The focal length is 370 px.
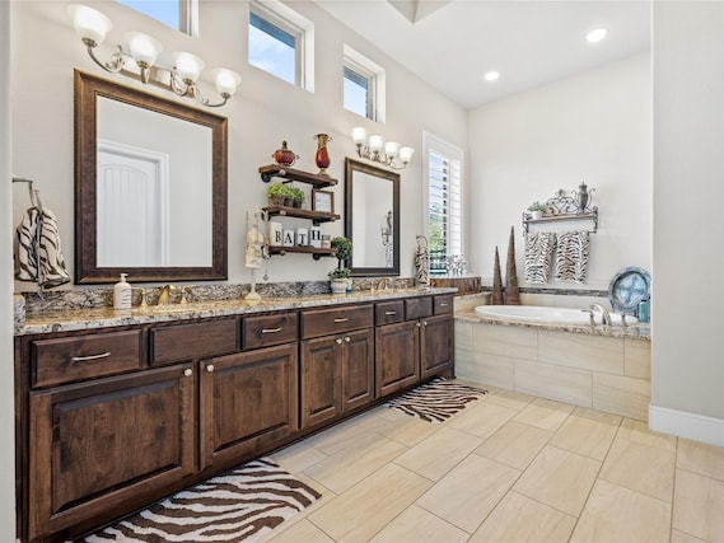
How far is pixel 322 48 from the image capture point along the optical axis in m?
2.98

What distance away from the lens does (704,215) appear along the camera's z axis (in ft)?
7.16

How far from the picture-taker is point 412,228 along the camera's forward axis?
3871mm

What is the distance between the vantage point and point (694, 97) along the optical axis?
221 centimetres

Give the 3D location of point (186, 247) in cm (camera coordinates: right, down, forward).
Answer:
(-104, -14, 223)

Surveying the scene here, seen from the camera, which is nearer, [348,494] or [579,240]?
[348,494]

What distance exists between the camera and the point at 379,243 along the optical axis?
348 centimetres

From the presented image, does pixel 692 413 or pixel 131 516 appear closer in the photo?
pixel 131 516

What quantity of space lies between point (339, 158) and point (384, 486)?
2436 millimetres

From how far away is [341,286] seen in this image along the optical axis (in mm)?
2924

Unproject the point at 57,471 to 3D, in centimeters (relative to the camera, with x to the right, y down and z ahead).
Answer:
(-111, 73, 138)

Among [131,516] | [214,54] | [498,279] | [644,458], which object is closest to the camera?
[131,516]

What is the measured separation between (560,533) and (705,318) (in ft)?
5.56

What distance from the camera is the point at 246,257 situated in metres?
2.46

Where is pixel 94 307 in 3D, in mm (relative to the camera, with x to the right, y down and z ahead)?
(-1333, 178, 1885)

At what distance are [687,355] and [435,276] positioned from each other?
7.51 ft

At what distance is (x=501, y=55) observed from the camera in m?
3.52

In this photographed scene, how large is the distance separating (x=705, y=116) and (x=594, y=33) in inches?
60.0

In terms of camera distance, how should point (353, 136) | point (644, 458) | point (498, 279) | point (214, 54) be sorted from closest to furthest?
point (644, 458) < point (214, 54) < point (353, 136) < point (498, 279)

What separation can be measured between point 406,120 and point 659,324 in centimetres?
284

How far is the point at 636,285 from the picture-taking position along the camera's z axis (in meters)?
3.32

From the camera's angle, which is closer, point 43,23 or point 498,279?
point 43,23

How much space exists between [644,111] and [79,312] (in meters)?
4.76
